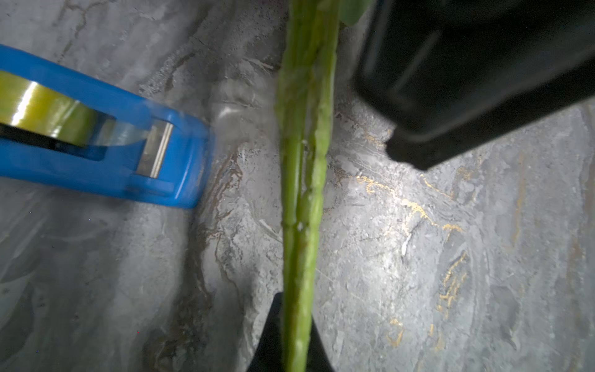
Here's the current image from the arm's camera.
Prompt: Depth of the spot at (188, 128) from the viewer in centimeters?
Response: 10.8 cm

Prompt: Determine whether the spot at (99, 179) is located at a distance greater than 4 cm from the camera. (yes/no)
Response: yes

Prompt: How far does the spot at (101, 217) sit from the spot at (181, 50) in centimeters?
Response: 10.9 cm

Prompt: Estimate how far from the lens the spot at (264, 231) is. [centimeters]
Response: 13.0 cm

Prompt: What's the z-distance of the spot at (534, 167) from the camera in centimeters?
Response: 14.9 cm

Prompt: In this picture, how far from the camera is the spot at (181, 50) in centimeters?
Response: 13.6 cm

